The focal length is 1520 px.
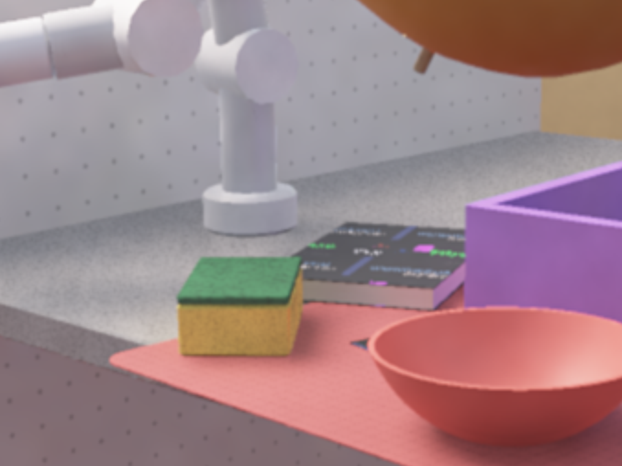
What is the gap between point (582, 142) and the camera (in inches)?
69.59

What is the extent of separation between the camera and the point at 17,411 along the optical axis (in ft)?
4.423

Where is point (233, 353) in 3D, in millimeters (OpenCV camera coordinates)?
(-48, 76, 953)

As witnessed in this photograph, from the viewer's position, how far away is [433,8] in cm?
23.1

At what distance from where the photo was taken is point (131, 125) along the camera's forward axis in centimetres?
139.9

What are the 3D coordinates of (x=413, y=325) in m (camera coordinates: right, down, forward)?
(0.059, 0.053, 0.866)

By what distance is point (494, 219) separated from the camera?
1.021 meters

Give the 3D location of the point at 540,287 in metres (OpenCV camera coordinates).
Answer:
(0.153, 0.036, 1.006)

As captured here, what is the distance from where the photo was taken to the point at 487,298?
103.6 cm

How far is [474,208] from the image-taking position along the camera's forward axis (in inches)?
40.57

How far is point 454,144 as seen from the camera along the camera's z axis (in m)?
1.748

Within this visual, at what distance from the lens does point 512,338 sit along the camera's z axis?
2.888 feet
